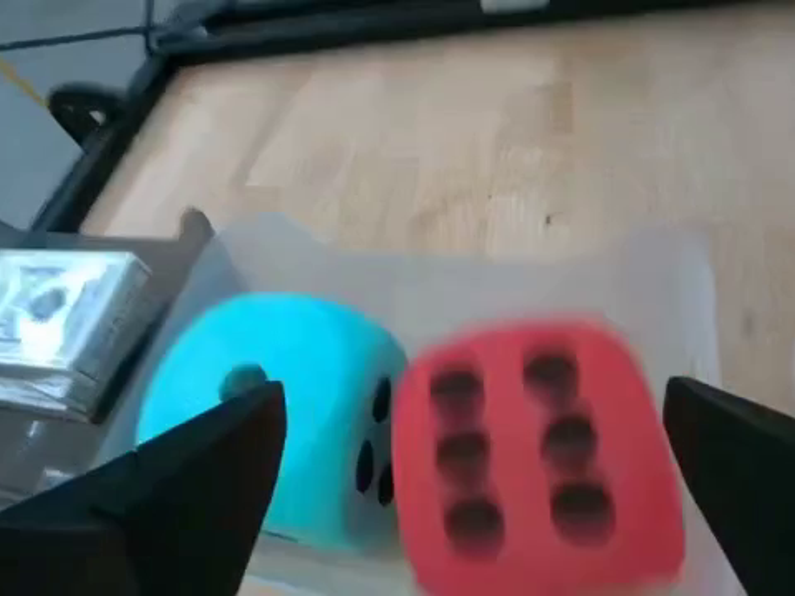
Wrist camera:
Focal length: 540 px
Q: you need to point at the red die @ (x=540, y=510) - up or down in your camera picture?
[A] down [B] up
A: A
Q: Project the fingertip-to-red die @ (x=540, y=510) vector onto the approach axis: how long is it in mm? Roughly is fine.
A: 18 mm
Q: How should I move, left or right, to get my gripper in line with the cyan die @ (x=320, y=348)?
[A] left [B] right
A: A
